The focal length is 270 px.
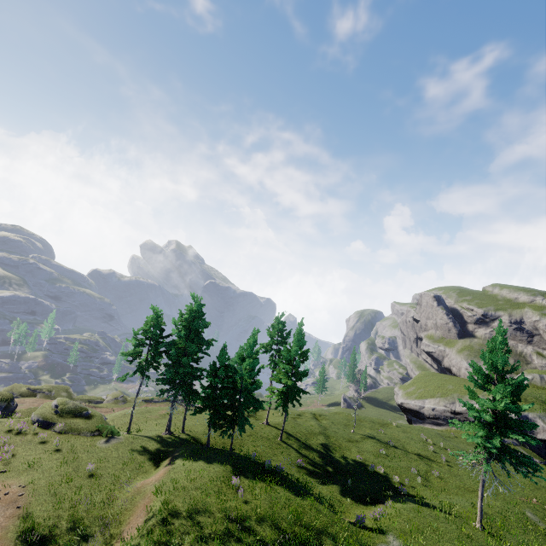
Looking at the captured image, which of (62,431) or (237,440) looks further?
(237,440)

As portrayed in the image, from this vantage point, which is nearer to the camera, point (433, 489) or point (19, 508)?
point (19, 508)

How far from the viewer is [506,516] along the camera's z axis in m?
23.0

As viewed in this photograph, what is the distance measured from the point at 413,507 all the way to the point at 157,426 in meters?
24.8

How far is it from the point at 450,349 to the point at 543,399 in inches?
901

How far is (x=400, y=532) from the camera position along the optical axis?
17312mm

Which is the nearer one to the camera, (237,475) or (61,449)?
(237,475)

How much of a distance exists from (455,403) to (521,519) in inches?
1024

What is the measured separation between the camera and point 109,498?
16203mm

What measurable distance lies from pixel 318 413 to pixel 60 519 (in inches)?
1296

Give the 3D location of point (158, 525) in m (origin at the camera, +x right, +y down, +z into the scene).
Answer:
(-5.97, 13.11, 14.20)

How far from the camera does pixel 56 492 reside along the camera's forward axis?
17.0 meters

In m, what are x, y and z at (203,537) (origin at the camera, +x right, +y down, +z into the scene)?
(-3.48, 13.27, 13.67)

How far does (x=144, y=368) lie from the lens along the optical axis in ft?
89.7

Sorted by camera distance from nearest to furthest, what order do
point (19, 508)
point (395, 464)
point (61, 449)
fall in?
1. point (19, 508)
2. point (61, 449)
3. point (395, 464)

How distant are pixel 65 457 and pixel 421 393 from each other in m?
55.2

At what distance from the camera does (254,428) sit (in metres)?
31.9

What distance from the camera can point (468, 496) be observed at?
26.2m

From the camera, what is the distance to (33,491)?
16812 millimetres

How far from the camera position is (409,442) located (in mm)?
35750

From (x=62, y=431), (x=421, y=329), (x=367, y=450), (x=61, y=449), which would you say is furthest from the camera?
(x=421, y=329)

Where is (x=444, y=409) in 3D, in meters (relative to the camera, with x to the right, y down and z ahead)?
(30.07, 23.80, 47.75)

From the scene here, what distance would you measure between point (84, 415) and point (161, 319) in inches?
424
